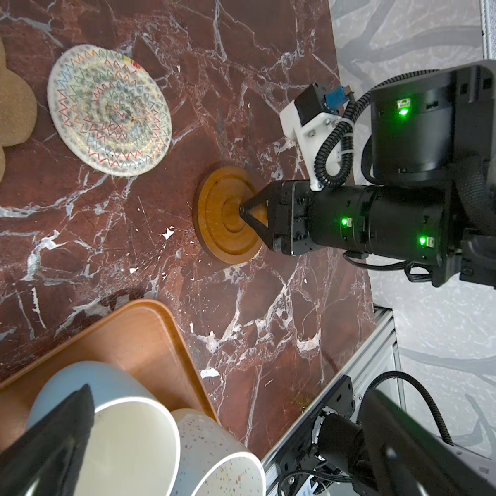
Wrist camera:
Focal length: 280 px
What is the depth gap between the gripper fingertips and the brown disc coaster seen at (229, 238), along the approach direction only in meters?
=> 0.239
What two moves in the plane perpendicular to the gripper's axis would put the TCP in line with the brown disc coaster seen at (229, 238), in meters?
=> 0.007 right, then 0.052 down
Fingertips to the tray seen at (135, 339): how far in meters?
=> 0.194
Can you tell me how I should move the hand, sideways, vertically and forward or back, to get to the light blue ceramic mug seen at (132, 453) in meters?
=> 0.065 left, then 0.123 down, then 0.054 forward
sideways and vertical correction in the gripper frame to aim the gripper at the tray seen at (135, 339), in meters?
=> 0.084 left, then 0.105 down
